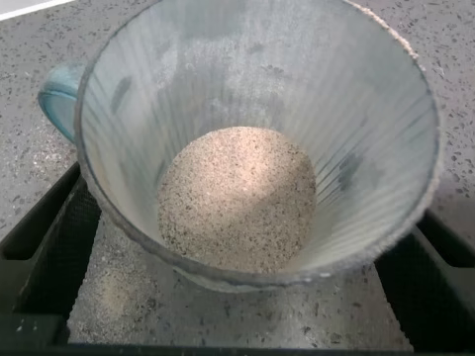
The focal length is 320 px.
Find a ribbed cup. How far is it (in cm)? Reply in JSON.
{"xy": [353, 109], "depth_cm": 10.3}
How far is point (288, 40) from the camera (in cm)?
10.7
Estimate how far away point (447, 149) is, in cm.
18.7
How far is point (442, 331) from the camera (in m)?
0.072
